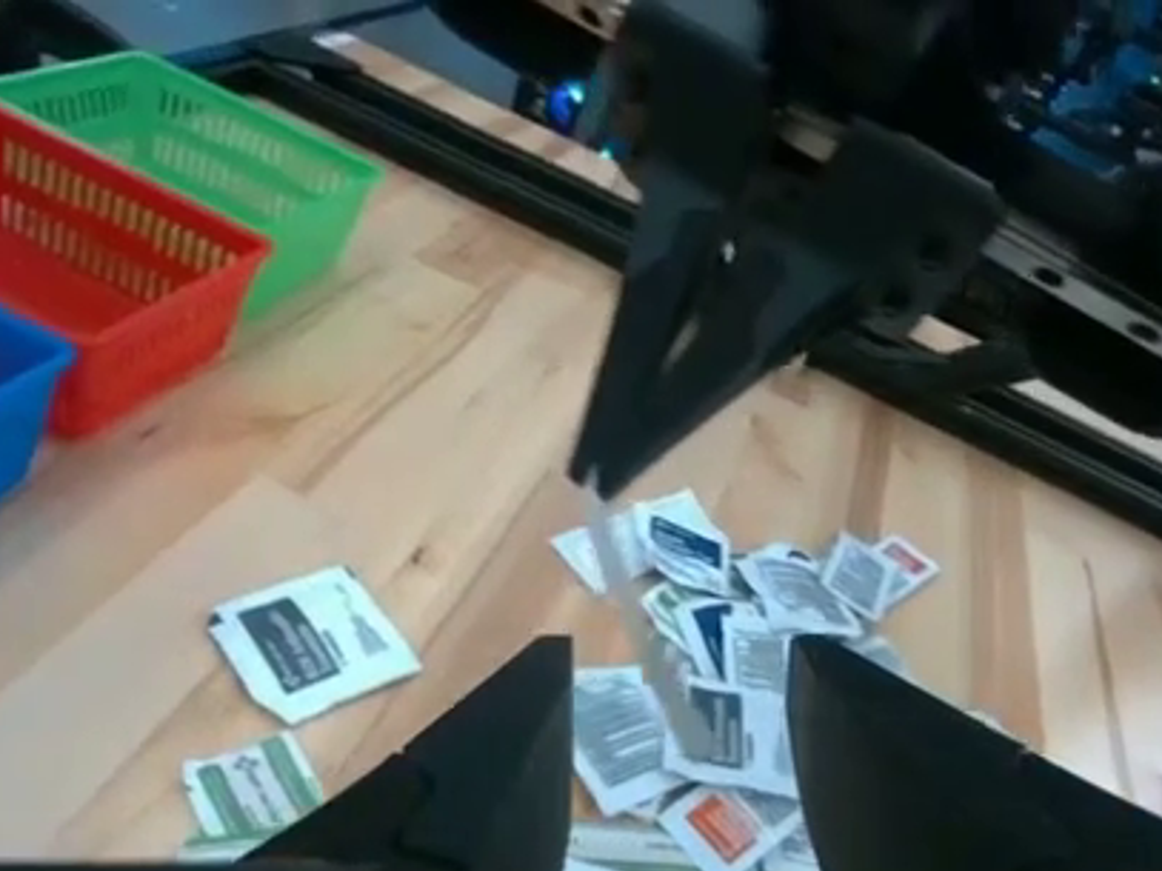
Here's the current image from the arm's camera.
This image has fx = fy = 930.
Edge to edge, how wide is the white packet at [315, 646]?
~5.4 centimetres.
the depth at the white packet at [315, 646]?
~31.8 centimetres.
